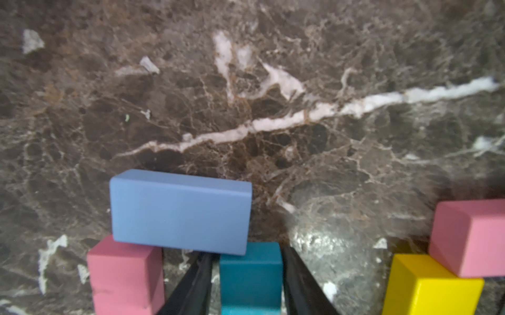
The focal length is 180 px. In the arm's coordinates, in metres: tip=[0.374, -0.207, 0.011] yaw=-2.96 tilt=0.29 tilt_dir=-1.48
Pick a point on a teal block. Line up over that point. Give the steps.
Teal block: at (249, 275)
Where the gripper would land: (247, 256)
Error right in the picture ~ 0.000 m
Error up in the picture ~ 0.002 m
Picture right, in the arm's axes = (cos(yaw), sin(yaw)) = (cos(-2.96), sin(-2.96)) = (-0.984, -0.181)
Picture up, in the arm's axes = (-sin(yaw), cos(yaw)) = (0.181, -0.984)
Move = error right * picture right + error up * picture up = 0.000 * (-0.984, -0.181) + 0.002 * (0.181, -0.984) = (0.000, -0.002) m
Target = tip + move = (0.374, -0.207) + (0.000, -0.002) = (0.374, -0.209) m
Length of the move = sqrt(0.000**2 + (-0.002)**2) = 0.002 m
Already lined up (within 0.02 m)? 0.002 < 0.02, so yes
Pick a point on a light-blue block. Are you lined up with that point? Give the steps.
Light-blue block: at (180, 211)
Where the gripper would land: (247, 256)
Error right in the picture ~ -0.029 m
Error up in the picture ~ 0.032 m
Picture right, in the arm's axes = (cos(yaw), sin(yaw)) = (cos(-2.96), sin(-2.96)) = (-0.984, -0.181)
Picture up, in the arm's axes = (-sin(yaw), cos(yaw)) = (0.181, -0.984)
Move = error right * picture right + error up * picture up = -0.029 * (-0.984, -0.181) + 0.032 * (0.181, -0.984) = (0.034, -0.026) m
Target = tip + move = (0.374, -0.207) + (0.034, -0.026) = (0.408, -0.233) m
Length of the move = sqrt(0.034**2 + (-0.026)**2) = 0.043 m
Lined up (within 0.02 m)? 0.043 >= 0.02, so no
